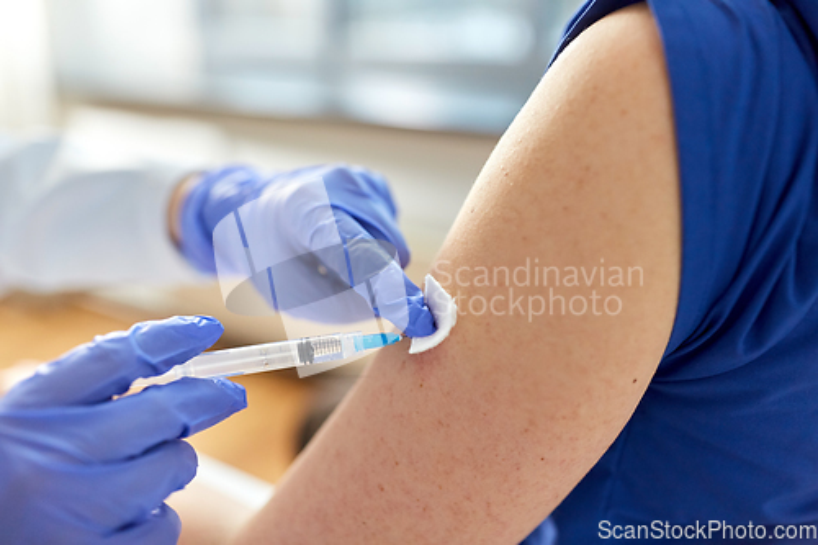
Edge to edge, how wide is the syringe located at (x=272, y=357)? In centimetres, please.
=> 1.0
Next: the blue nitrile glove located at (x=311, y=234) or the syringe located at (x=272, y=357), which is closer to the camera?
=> syringe
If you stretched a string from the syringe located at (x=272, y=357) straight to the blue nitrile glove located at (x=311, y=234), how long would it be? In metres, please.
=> 0.070
